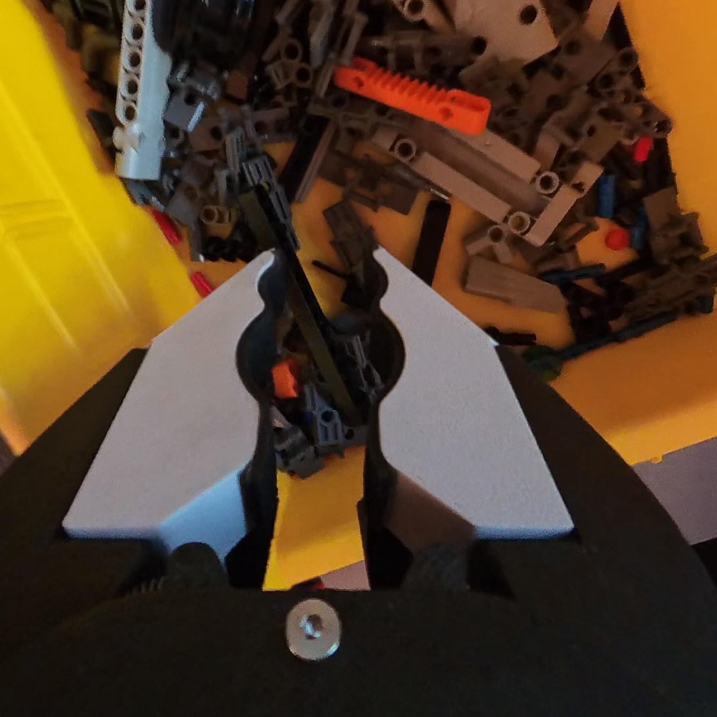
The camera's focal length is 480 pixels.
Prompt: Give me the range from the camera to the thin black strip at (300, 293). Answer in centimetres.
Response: 17

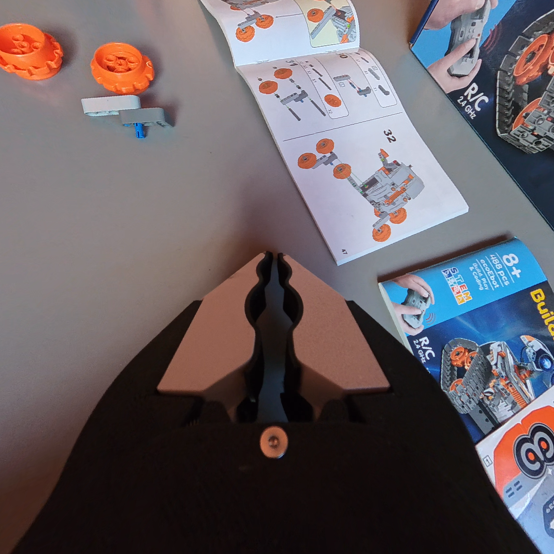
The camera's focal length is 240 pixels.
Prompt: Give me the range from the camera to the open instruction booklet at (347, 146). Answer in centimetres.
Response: 19

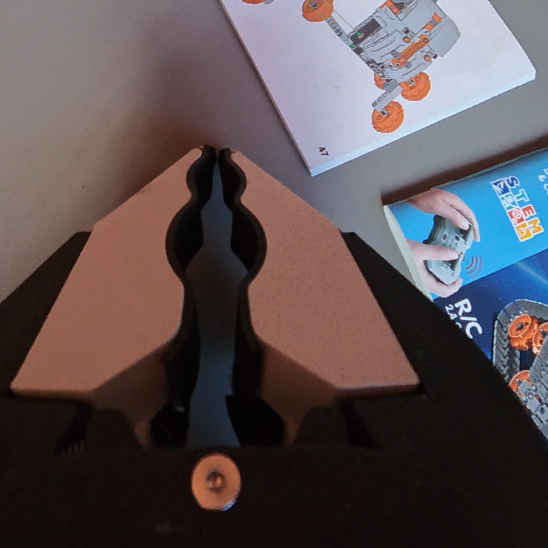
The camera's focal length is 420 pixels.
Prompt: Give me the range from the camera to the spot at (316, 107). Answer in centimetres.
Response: 16

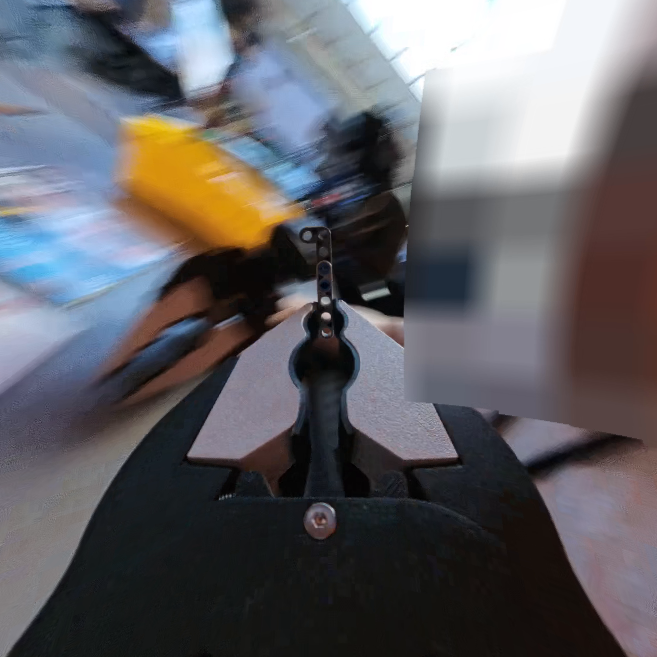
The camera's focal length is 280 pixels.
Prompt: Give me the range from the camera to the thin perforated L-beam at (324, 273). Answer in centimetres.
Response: 14

